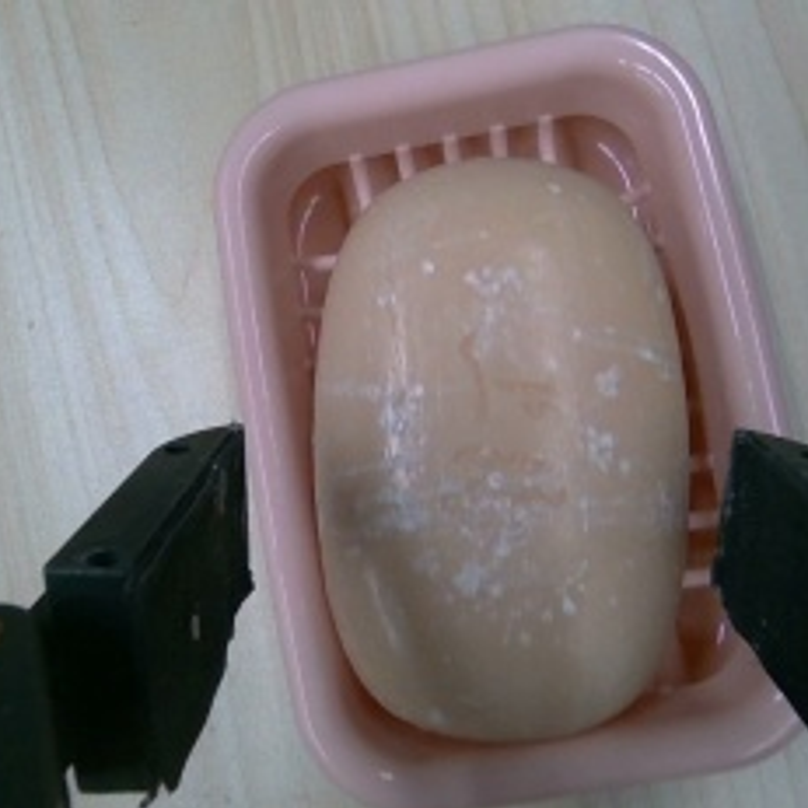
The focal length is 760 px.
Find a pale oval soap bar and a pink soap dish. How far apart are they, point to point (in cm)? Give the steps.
Pale oval soap bar: pixel (498, 428), depth ≈ 11.0 cm
Pink soap dish: pixel (575, 96), depth ≈ 12.9 cm
Offset across the image ≈ 5.9 cm
Depth offset = 12.9 - 11.0 = 1.9 cm
Distance = sqrt(offset across the image^2 + depth offset^2) = sqrt(5.9^2 + 1.9^2) = 6.2 cm
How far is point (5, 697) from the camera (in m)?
0.056
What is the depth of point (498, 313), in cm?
11.2
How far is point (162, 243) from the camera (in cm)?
16.5
